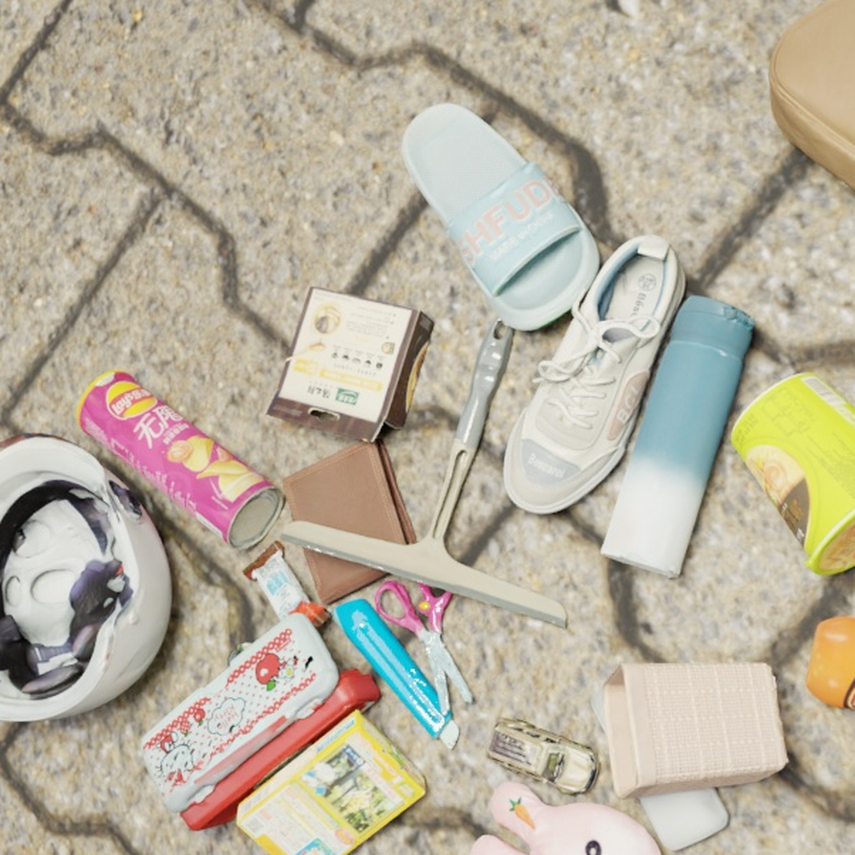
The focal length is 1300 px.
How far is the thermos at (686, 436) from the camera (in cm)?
102.6
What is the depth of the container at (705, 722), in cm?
95.9
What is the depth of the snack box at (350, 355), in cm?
115.9
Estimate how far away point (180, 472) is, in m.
1.17
